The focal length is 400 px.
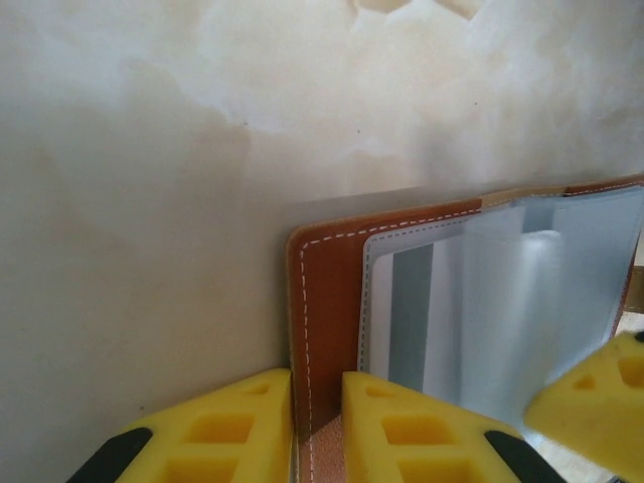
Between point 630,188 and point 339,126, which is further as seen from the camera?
point 630,188

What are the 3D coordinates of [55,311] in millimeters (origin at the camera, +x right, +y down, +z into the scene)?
(-42, 11, 63)

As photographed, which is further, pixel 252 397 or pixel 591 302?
pixel 591 302

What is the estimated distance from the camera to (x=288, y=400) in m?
0.08

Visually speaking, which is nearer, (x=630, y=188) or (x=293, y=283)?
(x=293, y=283)

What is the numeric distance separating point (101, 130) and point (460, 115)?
0.08 m

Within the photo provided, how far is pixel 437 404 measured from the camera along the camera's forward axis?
73 millimetres

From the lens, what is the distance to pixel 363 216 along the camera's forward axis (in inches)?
3.41

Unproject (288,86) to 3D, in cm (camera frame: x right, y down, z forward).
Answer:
(-0.5, -3.0, 7.4)

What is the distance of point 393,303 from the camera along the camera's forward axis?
96 mm

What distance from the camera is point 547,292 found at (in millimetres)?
135

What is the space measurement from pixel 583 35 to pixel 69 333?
0.16 m

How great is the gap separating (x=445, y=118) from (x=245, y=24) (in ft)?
0.18

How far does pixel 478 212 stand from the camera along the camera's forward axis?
0.350 ft

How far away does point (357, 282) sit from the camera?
0.290 feet

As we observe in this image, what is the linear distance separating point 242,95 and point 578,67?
114mm

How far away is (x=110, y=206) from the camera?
2.50 inches

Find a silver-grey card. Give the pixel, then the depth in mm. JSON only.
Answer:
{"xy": [408, 322], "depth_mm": 100}
